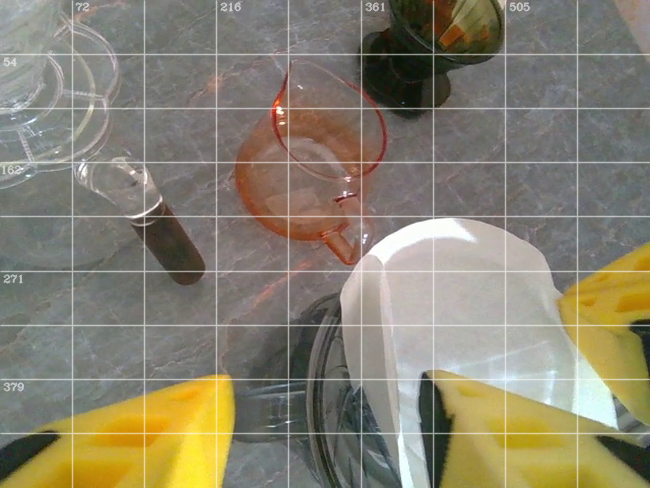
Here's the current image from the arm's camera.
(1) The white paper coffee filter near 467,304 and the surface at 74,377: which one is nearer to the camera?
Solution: The white paper coffee filter near 467,304
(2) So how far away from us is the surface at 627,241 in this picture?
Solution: ~16.3 inches
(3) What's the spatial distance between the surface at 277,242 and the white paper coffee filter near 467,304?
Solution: ~7.3 inches
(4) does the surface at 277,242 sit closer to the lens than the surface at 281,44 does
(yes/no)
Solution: Yes
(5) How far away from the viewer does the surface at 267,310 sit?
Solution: ~11.4 inches
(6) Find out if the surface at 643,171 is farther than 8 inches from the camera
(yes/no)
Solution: Yes
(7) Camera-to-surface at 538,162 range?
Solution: ~16.1 inches
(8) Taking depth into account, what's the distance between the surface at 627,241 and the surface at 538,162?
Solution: ~4.9 inches
